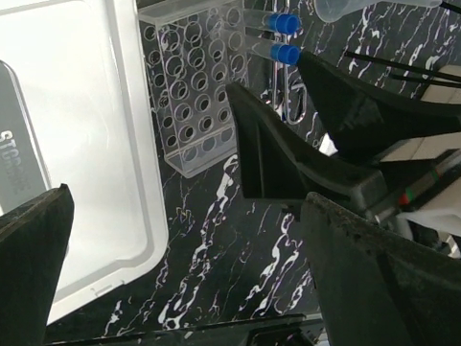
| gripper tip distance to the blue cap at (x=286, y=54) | 15.8 cm |
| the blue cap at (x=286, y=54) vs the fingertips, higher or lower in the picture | higher |
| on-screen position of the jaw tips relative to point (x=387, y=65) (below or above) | below |
